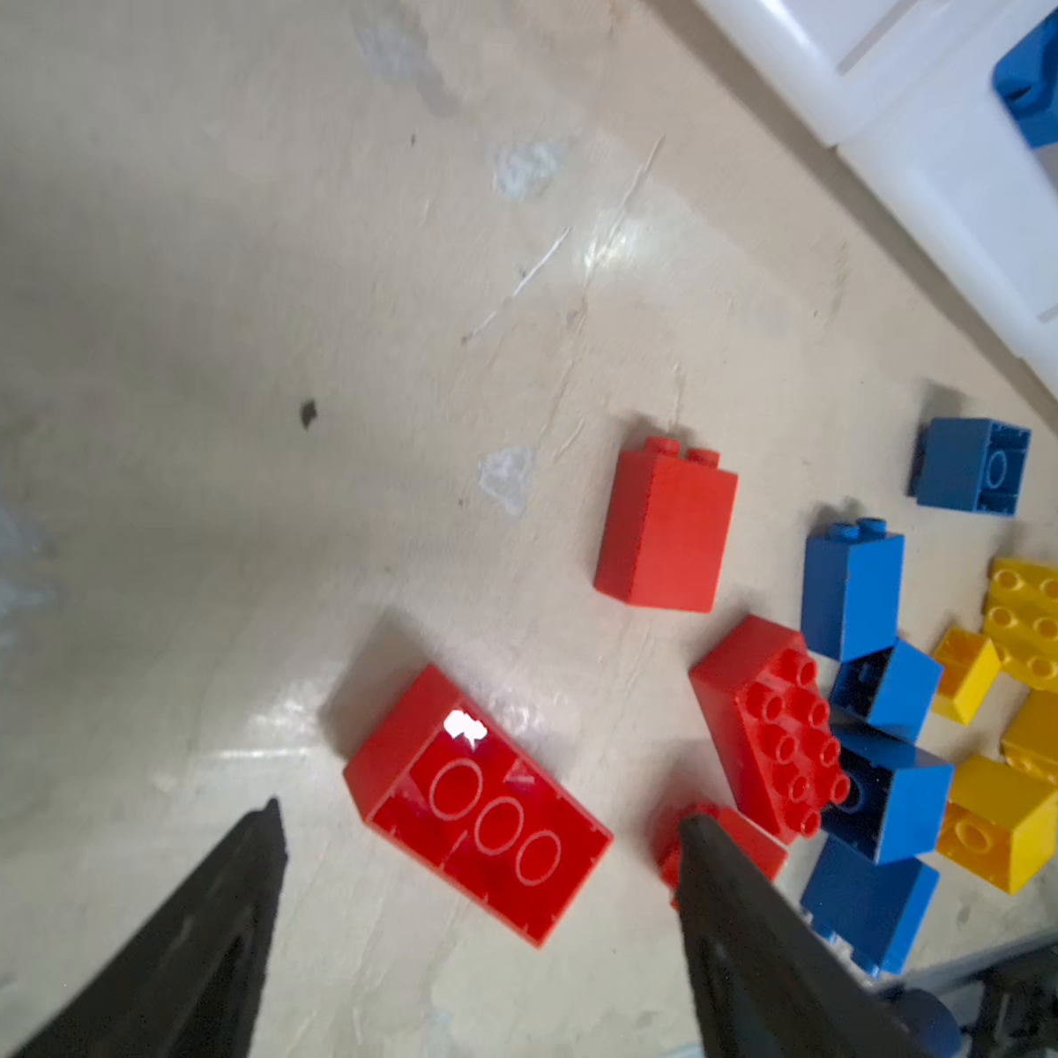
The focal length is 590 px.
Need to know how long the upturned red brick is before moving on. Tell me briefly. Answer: Roughly 66 mm.
